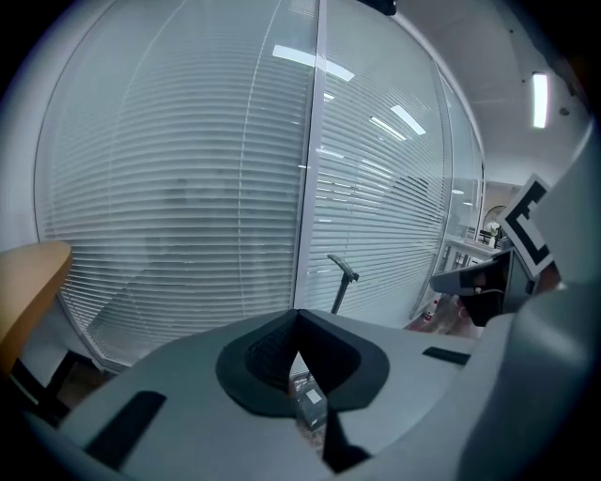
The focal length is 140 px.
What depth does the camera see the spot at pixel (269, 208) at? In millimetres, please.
333 millimetres.
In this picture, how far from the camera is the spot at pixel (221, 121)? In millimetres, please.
237 millimetres.
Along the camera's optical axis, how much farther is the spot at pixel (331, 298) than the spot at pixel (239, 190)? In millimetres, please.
192 millimetres.
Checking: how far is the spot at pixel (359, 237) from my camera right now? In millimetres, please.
454 millimetres.
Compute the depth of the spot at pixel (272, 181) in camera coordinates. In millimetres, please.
318 millimetres.
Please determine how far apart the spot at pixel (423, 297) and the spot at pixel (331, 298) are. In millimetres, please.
900 millimetres.
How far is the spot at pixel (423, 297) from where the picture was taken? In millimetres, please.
823 millimetres.
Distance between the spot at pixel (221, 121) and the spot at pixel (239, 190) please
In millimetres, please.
169 millimetres.
